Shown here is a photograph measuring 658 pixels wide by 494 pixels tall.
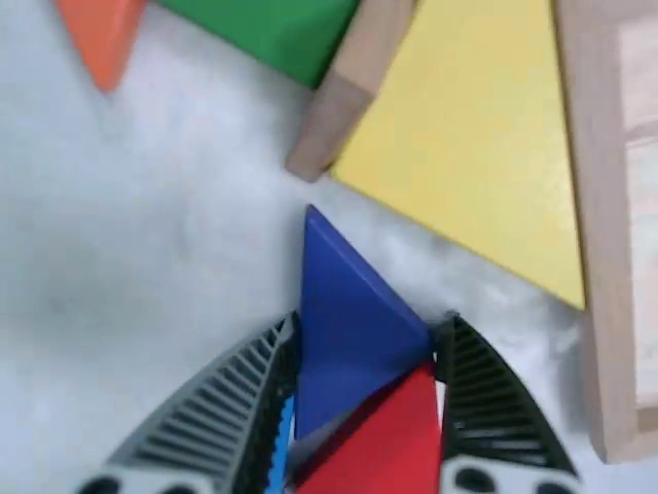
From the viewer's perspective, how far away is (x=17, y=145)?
3.87 inches

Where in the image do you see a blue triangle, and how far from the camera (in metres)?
(351,310), 0.111 metres

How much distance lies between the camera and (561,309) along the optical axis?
0.382 ft

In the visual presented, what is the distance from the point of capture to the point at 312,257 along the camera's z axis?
0.342 feet

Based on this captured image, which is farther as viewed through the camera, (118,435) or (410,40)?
(118,435)

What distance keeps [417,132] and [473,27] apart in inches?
0.76

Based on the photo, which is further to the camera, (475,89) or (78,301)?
(78,301)

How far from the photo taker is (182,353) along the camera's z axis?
0.404 ft

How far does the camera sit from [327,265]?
0.105 m

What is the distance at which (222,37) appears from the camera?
3.16 inches

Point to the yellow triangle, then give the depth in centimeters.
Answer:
[474, 144], 8.9 centimeters

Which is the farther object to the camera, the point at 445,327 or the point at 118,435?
the point at 118,435

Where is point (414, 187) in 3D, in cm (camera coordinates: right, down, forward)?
(1.9, -1.1, 9.3)

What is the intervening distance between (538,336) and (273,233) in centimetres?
7.2

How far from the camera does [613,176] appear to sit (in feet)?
0.295

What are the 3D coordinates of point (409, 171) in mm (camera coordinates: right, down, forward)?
(18, -14, 91)

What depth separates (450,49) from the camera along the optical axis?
0.082 m

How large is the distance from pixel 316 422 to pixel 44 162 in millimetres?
92

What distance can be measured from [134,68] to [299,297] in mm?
62
